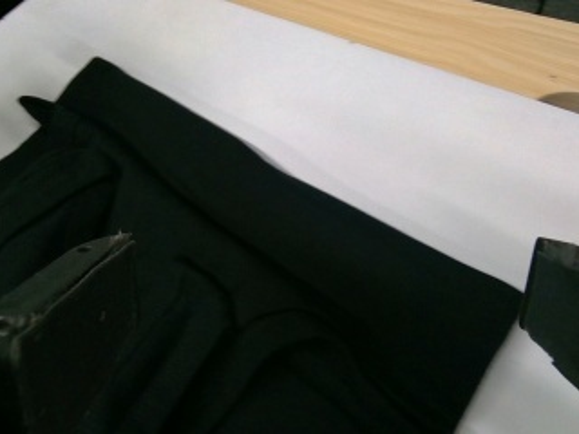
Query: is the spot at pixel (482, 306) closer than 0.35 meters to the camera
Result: Yep
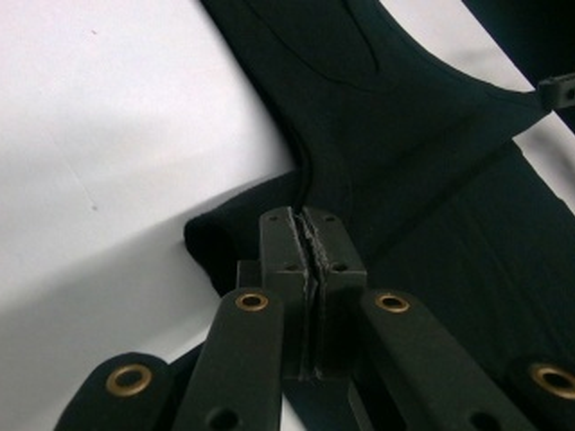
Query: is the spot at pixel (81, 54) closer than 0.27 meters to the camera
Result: Yep
